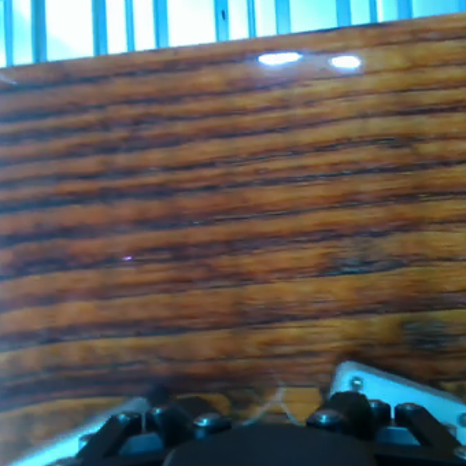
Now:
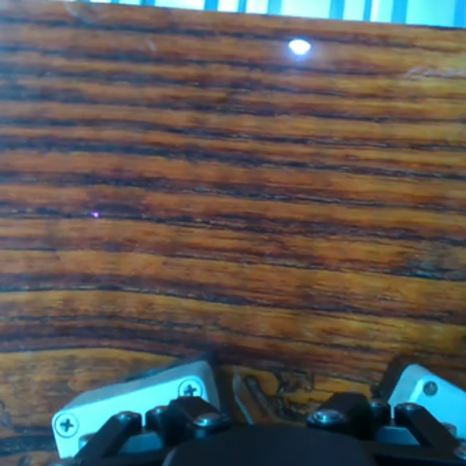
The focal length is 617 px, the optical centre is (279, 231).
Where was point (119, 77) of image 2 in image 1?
[25, 136]
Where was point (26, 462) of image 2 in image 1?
out of view
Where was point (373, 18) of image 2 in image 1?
[258, 33]
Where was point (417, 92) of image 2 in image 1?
[312, 97]
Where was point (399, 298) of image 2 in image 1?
[331, 298]
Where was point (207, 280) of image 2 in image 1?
[143, 315]
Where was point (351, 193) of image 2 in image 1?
[267, 206]
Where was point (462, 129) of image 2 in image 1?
[362, 124]
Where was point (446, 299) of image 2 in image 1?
[377, 291]
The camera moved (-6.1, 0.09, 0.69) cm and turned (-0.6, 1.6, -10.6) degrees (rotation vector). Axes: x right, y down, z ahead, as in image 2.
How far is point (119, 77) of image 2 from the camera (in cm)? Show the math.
In image 1: (25, 136)
Lens distortion: small
Corrected for the turn = (25, 136) rotated by (0.6, -1.6, 10.6) degrees = (27, 81)
Disparity in x = 27 - 119 = -92 px
Pixels from centre = 27 - 279 = -252 px
Depth = (focal length * move right - pixels from centre * move ahead) / disparity = (617 * (-6.1) - (-252) * 0.69) / (-92) = (-3763.7 - (-173.88)) / (-92) = -3589.82 / (-92) = 39.0 cm
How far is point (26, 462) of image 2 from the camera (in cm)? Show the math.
In image 1: out of view, so can't triangulate
Depth: about 37.4 cm
